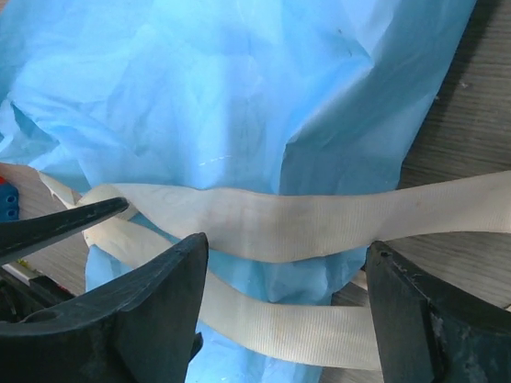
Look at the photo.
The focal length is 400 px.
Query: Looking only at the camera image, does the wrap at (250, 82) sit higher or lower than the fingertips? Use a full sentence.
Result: In the camera image, the wrap at (250, 82) appears higher than the fingertips.
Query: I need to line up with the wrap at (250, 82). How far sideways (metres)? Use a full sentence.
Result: Compared with the fingertips, the wrap at (250, 82) sits off to the side by 0.013 m to the left.
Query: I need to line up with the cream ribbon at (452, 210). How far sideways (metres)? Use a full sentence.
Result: Compared with the fingertips, the cream ribbon at (452, 210) sits off to the side by 0.065 m to the right.
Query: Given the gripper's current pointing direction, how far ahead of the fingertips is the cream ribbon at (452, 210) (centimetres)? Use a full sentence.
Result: The approach-axis offset between the TCP and the cream ribbon at (452, 210) is 1.3 cm.
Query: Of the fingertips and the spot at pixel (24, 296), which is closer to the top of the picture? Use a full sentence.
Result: The fingertips are closer to the top edge than the spot at pixel (24, 296).
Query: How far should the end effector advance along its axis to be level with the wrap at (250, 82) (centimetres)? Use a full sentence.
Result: The wrap at (250, 82) lies ahead of the gripper tips, along the gripper axis, by 5.1 cm.
